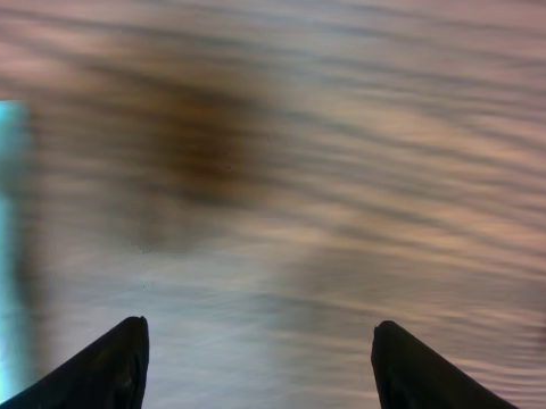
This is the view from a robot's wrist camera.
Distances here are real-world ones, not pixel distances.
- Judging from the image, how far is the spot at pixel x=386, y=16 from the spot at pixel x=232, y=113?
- 5.3 cm
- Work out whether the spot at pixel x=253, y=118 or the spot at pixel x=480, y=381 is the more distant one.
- The spot at pixel x=480, y=381
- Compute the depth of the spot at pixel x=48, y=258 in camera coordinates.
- 11.2 cm
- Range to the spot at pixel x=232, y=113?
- 10.9 cm
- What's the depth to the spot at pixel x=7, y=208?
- 10.6 cm
